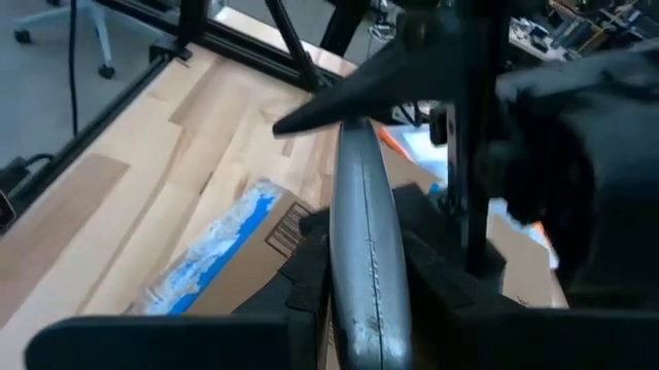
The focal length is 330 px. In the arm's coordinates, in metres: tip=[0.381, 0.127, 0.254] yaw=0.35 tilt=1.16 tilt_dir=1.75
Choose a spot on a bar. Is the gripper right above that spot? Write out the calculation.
Bar: pixel (366, 258)
Where the gripper would land: (359, 242)
Gap right in the image ≈ -0.009 m (as if seen from straight overhead; perspective puts the point's pixel right of the landing spot)
Gap up in the image ≈ -0.020 m
Image right, in the arm's axes = (cos(yaw), sin(yaw)) = (cos(0.35), sin(0.35)) = (0.939, 0.343)
Image up, in the arm's axes = (-sin(yaw), cos(yaw)) = (-0.343, 0.939)
Move = gap right * image right + gap up * image up = -0.009 * (0.939, 0.343) + (-0.020) * (-0.343, 0.939) = (-0.002, -0.022) m
Goal = tip + move = (0.381, 0.127) + (-0.002, -0.022) = (0.379, 0.105) m
Length of the move = sqrt((-0.002)^2 + (-0.022)^2) = 0.022 m
Lined up (within 0.02 m)? 0.022 >= 0.02, so no
